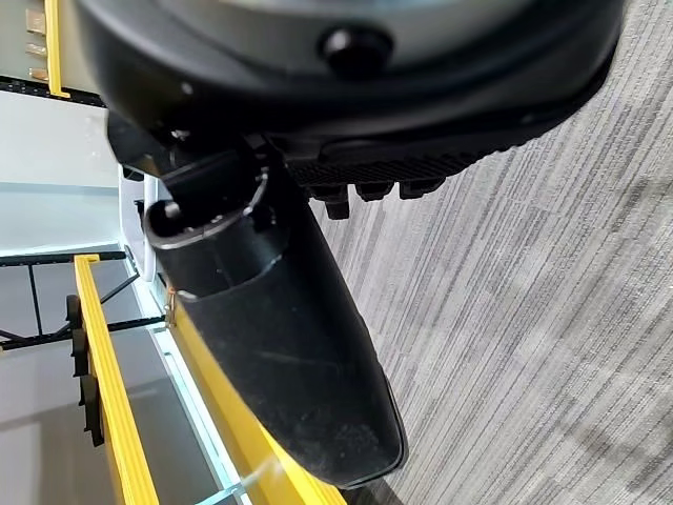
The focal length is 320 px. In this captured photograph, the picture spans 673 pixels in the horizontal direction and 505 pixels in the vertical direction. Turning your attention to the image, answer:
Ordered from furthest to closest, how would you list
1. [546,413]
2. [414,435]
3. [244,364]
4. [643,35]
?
1. [414,435]
2. [546,413]
3. [643,35]
4. [244,364]

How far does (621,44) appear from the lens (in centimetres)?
47.3

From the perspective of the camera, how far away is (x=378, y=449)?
8.9 cm

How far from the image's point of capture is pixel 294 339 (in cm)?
7.9

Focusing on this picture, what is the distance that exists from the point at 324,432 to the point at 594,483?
74.4 centimetres

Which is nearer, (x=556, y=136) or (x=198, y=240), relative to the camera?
(x=198, y=240)

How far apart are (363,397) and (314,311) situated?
0.030 metres

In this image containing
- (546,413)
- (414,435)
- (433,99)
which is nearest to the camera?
(433,99)

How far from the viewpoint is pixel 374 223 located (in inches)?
36.06

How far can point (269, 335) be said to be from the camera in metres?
0.077

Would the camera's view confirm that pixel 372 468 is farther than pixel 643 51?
No

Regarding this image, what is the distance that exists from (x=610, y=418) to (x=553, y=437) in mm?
110

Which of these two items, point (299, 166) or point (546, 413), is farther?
point (546, 413)

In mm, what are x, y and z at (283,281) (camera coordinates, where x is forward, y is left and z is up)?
(73, 12, -4)

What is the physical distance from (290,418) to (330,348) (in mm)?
23

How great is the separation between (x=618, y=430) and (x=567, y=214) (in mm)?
374

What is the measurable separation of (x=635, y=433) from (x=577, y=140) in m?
0.493

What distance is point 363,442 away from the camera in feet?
0.290

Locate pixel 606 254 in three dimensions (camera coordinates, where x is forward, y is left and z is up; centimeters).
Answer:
(52.0, -44.6, 1.5)

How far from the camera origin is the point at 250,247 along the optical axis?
0.068 meters

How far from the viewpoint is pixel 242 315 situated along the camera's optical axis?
73 mm

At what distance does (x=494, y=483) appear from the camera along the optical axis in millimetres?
700

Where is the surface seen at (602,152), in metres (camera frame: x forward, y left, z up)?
(0.511, -0.432, 0.180)
